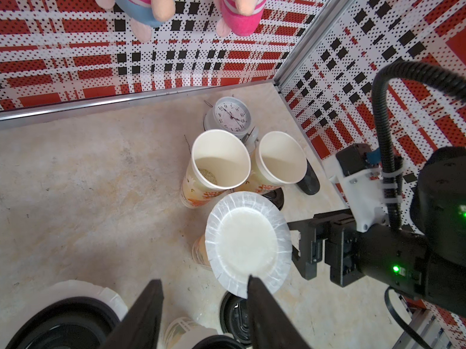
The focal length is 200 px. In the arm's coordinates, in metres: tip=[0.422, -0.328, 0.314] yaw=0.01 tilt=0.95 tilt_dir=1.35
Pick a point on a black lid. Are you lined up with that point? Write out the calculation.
Black lid: at (233, 315)
Going straight down, the gripper lands at: (153, 280)
Gap right in the image ≈ 0.144 m
Gap up in the image ≈ -0.054 m
Image right, in the arm's axes = (cos(yaw), sin(yaw)) = (cos(0.01), sin(0.01)) = (1.000, 0.010)
Image up, in the arm's axes = (-sin(yaw), cos(yaw)) = (-0.010, 1.000)
Move = gap right × image right + gap up × image up = 0.144 × (1.000, 0.010) + (-0.054) × (-0.010, 1.000) = (0.145, -0.053) m
Goal = tip + move = (0.422, -0.328) + (0.145, -0.053) = (0.567, -0.381) m
Distance to move = √(0.145² + (-0.053)²) = 0.154 m
Lined up (within 0.02 m)? 0.154 ≥ 0.02, so no
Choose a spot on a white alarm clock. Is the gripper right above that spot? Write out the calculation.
White alarm clock: at (227, 116)
Going straight down, the gripper lands at: (153, 280)
Gap right in the image ≈ 0.139 m
Gap up in the image ≈ 0.333 m
Image right, in the arm's axes = (cos(yaw), sin(yaw)) = (cos(0.01), sin(0.01)) = (1.000, 0.010)
Image up, in the arm's axes = (-sin(yaw), cos(yaw)) = (-0.010, 1.000)
Move = gap right × image right + gap up × image up = 0.139 × (1.000, 0.010) + 0.333 × (-0.010, 1.000) = (0.136, 0.334) m
Goal = tip + move = (0.422, -0.328) + (0.136, 0.334) = (0.558, 0.006) m
Distance to move = √(0.136² + 0.334²) = 0.361 m
Lined up (within 0.02 m)? 0.361 ≥ 0.02, so no
